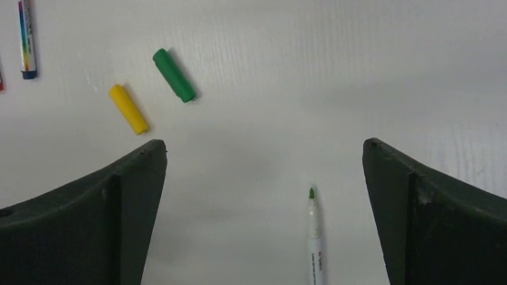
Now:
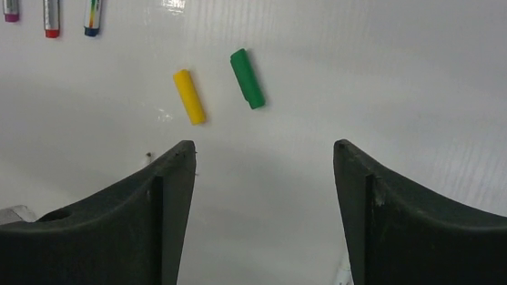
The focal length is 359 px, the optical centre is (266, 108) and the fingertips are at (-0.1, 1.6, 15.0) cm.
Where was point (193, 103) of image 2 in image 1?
[133, 113]
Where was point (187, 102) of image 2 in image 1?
[126, 114]
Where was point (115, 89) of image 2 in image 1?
[62, 124]
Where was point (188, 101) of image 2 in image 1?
[128, 112]
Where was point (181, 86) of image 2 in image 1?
[118, 100]
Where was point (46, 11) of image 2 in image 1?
out of view
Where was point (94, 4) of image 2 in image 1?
[25, 47]
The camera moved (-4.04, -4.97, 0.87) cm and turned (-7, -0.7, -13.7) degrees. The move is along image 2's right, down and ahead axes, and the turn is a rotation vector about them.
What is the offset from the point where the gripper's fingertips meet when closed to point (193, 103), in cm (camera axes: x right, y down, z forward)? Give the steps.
In image 1: (133, 113)
Lens distortion: small
With the camera's turn undone = (133, 113) rotated by (7, 0.7, 13.7) degrees = (144, 38)
Shift in y = 38 - 103 = -65 px
Pixels from centre = 38 - 108 = -70 px
Depth = (focal length · move down - pixels from centre · move ahead) / shift = (359 · (-4.97) - (-70) · 0.87) / (-65) = (-1784.23 - (-60.9)) / (-65) = -1723.33 / (-65) = 26.5 cm
Right of the camera = (x - centre x) · depth / focal length = (193 - 266) · 26.5 / 359 = -5.4 cm
Down from the camera = (y - centre y) · depth / focal length = (103 - 108) · 26.5 / 359 = -0.4 cm
From the fingertips = (right, down, depth) - fingertips = (-5.4, -0.4, 26.5) - (-0.1, 1.6, 15.0) = (-5.3, -2.0, 11.5) cm
Between the fingers? no
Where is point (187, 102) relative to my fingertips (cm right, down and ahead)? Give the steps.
In image 1: (126, 114)
Lens distortion: small
With the camera's turn undone = (126, 114) rotated by (7, 0.7, 13.7) degrees = (137, 37)
Shift in y = 37 - 102 = -65 px
Pixels from centre = 37 - 108 = -71 px
Depth = (focal length · move down - pixels from centre · move ahead) / shift = (359 · (-4.97) - (-71) · 0.87) / (-65) = (-1784.23 - (-61.77)) / (-65) = -1722.46 / (-65) = 26.5 cm
Right of the camera = (x - centre x) · depth / focal length = (187 - 266) · 26.5 / 359 = -5.8 cm
Down from the camera = (y - centre y) · depth / focal length = (102 - 108) · 26.5 / 359 = -0.4 cm
From the fingertips = (right, down, depth) - fingertips = (-5.8, -0.4, 26.5) - (-0.1, 1.6, 15.0) = (-5.7, -2.0, 11.5) cm
Between the fingers? no
